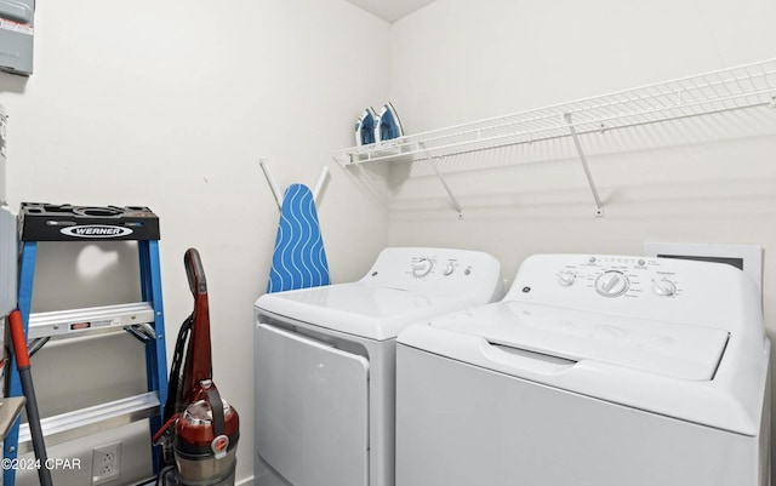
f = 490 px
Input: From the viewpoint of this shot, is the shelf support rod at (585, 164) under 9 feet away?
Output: Yep
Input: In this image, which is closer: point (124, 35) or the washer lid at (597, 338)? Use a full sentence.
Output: From the camera's viewpoint, the closer of point (124, 35) and the washer lid at (597, 338) is the washer lid at (597, 338).
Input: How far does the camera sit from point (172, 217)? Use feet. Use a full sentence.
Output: In camera coordinates, point (172, 217) has a depth of 4.7 feet.
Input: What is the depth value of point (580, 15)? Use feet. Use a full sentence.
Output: The depth of point (580, 15) is 4.8 feet.
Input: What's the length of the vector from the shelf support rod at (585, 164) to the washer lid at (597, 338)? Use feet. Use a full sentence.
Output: The shelf support rod at (585, 164) and the washer lid at (597, 338) are 2.0 feet apart.
